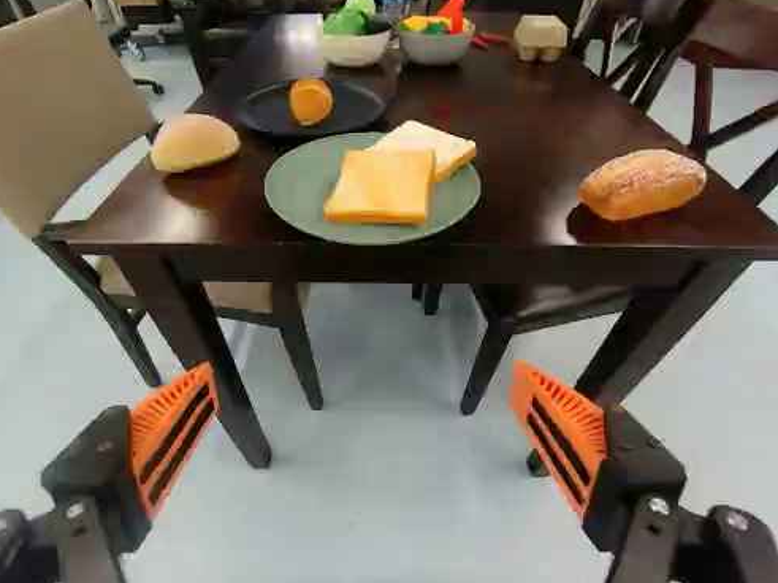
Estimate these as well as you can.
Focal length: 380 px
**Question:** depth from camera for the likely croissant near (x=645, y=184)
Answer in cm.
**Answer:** 39.2 centimeters

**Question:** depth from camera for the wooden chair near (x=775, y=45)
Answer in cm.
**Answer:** 59.6 centimeters

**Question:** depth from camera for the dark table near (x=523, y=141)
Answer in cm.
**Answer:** 56.4 centimeters

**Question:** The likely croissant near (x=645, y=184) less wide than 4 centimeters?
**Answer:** nope

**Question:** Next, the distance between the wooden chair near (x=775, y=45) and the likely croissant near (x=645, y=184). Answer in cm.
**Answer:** 53.4 centimeters

